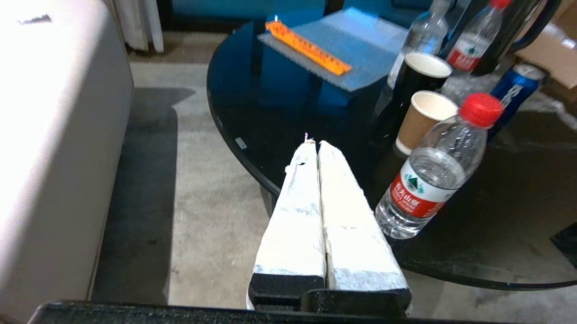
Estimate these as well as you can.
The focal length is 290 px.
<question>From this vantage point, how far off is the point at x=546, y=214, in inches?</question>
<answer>18.9 in</answer>
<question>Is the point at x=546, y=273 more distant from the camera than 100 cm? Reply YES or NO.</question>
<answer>NO</answer>
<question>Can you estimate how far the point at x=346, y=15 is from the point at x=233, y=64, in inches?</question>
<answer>20.2 in</answer>
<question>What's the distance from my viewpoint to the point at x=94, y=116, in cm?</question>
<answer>61.4 cm</answer>
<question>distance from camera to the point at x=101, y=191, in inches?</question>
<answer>24.5 in</answer>
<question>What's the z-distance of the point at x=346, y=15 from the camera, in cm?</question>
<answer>95.7 cm</answer>
